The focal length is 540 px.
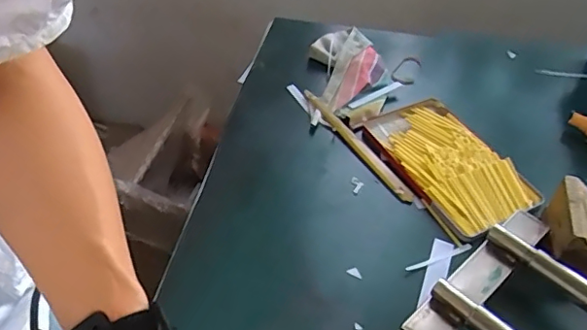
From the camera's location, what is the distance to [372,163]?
0.637 metres

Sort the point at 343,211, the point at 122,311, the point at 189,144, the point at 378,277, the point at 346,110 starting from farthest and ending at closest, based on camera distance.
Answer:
the point at 189,144 → the point at 346,110 → the point at 343,211 → the point at 378,277 → the point at 122,311

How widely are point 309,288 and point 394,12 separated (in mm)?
1254

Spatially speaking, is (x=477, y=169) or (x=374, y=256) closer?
(x=374, y=256)

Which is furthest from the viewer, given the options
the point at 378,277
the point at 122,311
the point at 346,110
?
the point at 346,110

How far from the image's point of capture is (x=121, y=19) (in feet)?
5.506

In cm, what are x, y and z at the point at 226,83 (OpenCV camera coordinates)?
(-20.6, -25.1, 167.2)

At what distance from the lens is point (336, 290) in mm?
524

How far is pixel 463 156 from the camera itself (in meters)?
0.633

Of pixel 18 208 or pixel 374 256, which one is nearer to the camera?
pixel 18 208

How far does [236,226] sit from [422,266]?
0.636ft

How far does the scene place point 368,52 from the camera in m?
0.758

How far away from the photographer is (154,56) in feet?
5.438

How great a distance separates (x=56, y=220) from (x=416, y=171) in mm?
425

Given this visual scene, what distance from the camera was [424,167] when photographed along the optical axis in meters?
0.622

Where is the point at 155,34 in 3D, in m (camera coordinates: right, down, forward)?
(-0.431, -0.410, 1.693)

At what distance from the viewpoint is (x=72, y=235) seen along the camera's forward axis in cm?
28.6

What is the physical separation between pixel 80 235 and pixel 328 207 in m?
0.352

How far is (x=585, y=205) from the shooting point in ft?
1.736

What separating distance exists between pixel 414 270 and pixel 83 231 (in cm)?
34.9

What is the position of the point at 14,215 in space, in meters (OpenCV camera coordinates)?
(-0.155, 0.028, 0.297)

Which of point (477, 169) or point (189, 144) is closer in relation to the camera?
point (477, 169)

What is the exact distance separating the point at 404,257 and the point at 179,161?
0.894 m
